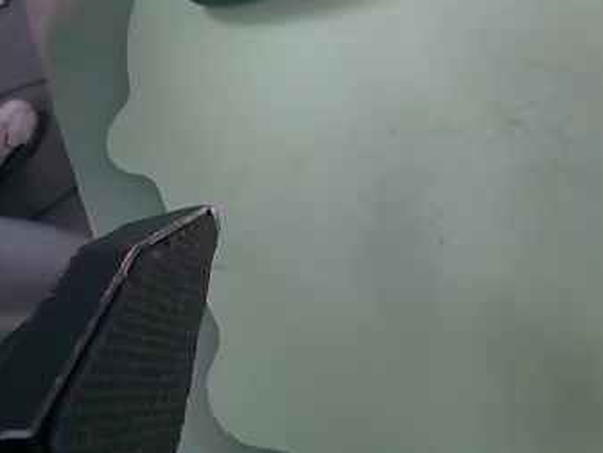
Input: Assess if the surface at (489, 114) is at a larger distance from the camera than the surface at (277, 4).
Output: No
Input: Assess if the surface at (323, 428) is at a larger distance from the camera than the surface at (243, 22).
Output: No
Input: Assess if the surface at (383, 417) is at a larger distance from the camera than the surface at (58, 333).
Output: Yes
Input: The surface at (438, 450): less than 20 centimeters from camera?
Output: Yes
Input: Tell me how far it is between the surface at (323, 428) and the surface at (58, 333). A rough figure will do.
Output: 12 centimeters
